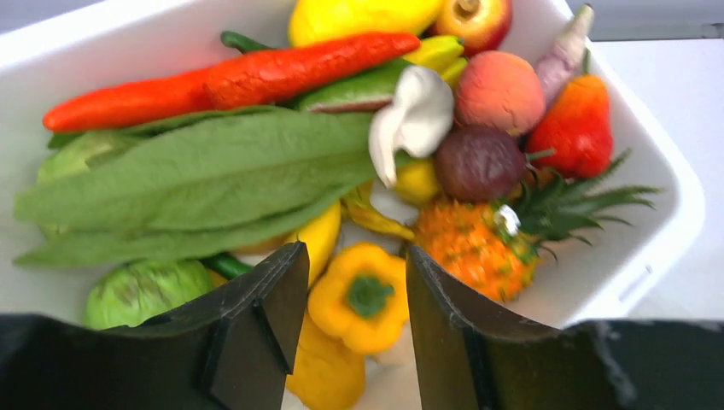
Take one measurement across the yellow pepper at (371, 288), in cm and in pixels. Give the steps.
Real size ≈ 6.5 cm
Endpoints: (339, 337), (394, 255)
Size in pixels = √((394 − 339)² + (337 − 255)²) = 99 px
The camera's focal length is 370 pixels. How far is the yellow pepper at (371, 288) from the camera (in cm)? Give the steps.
Distance = focal length × real size ÷ size in pixels = 370 × 6.5 ÷ 99 = 24.3 cm
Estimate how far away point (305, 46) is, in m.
0.241
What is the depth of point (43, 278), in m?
0.206
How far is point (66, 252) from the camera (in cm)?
21.1
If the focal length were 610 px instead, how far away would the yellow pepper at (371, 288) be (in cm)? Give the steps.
Distance = focal length × real size ÷ size in pixels = 610 × 6.5 ÷ 99 = 40.1 cm
